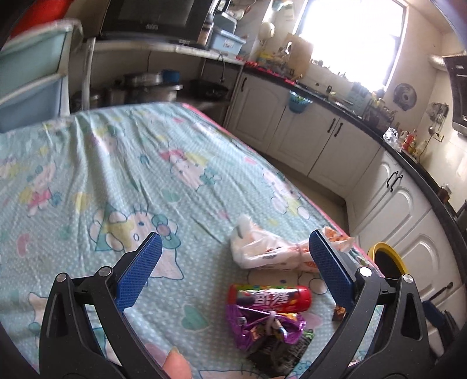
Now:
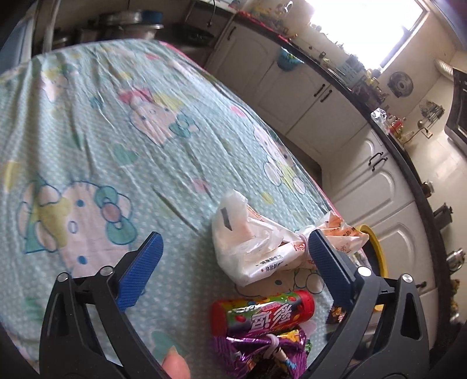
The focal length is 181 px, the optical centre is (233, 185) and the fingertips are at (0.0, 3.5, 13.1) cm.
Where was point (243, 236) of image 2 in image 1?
[249, 241]
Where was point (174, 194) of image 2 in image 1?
[205, 220]
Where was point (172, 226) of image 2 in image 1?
[204, 239]
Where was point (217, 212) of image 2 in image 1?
[233, 229]
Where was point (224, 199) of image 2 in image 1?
[237, 220]
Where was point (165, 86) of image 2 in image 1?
[193, 146]
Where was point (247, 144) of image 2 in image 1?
[257, 185]
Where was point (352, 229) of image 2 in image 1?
[339, 237]
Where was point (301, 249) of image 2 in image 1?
[295, 251]
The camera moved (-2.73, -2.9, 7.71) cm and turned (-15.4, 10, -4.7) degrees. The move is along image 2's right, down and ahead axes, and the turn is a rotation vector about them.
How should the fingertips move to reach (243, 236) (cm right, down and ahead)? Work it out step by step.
Same point in image 1: (249, 241)
Lens distortion: small
Corrected for the turn = (249, 241) rotated by (15.4, -10, 4.7) degrees = (215, 190)
Parallax in y = 190 - 236 = -46 px
Pixels from centre = 190 - 185 = 5 px
Depth = (focal length · move down - pixels from centre · move ahead) / parallax = (181 · (-2.9) - 5 · 7.71) / (-46) = (-524.9 - 38.55) / (-46) = -563.45 / (-46) = 12.2 cm
Right of the camera = (x - centre x) · depth / focal length = (243 - 233) · 12.2 / 181 = 0.7 cm
Down from the camera = (y - centre y) · depth / focal length = (236 - 185) · 12.2 / 181 = 3.4 cm
Offset = (right, down, depth) - fingertips = (0.7, 3.4, 12.2) - (0.0, 3.5, 13.1) = (0.7, -0.1, -0.9) cm
If I closed now, would that point be between the fingertips? yes
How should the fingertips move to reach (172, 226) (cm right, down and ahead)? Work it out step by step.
Same point in image 1: (204, 239)
Lens distortion: small
Corrected for the turn = (204, 239) rotated by (15.4, -10, 4.7) degrees = (170, 186)
Parallax in y = 186 - 226 = -40 px
Pixels from centre = 186 - 185 = 1 px
Depth = (focal length · move down - pixels from centre · move ahead) / parallax = (181 · (-2.9) - 1 · 7.71) / (-40) = (-524.9 - 7.71) / (-40) = -532.61 / (-40) = 13.3 cm
Right of the camera ≈ -4.8 cm
Down from the camera ≈ 3.2 cm
Offset = (right, down, depth) - fingertips = (-4.8, 3.2, 13.3) - (0.0, 3.5, 13.1) = (-4.8, -0.3, 0.2) cm
If I closed now, would that point be between the fingertips? maybe
